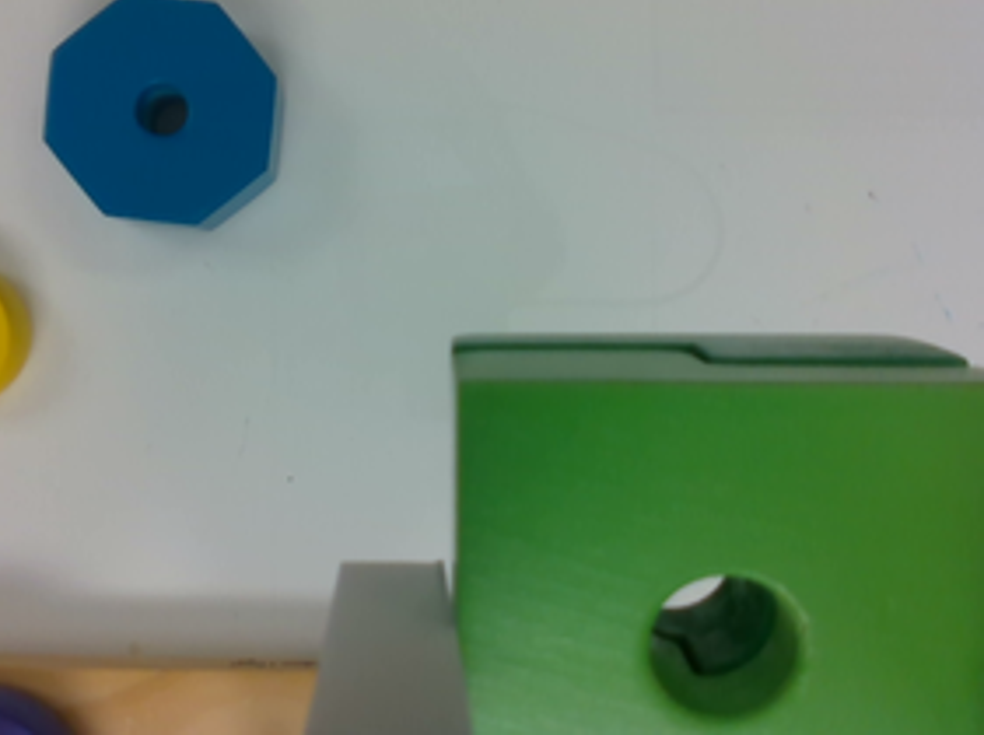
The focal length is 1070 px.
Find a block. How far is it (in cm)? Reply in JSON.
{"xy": [162, 96], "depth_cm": 34.8}
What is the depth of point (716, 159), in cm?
37.0
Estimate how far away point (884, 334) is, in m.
0.373
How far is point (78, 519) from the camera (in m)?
0.365
